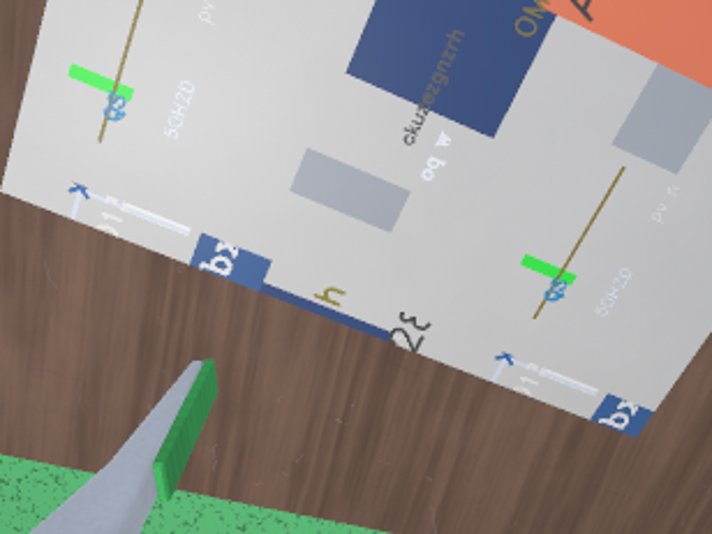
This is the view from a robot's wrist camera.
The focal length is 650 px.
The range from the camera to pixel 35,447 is 340 mm.
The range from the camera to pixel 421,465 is 325 mm.
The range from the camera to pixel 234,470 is 336 mm.
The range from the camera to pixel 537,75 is 232 mm.
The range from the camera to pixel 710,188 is 246 mm.
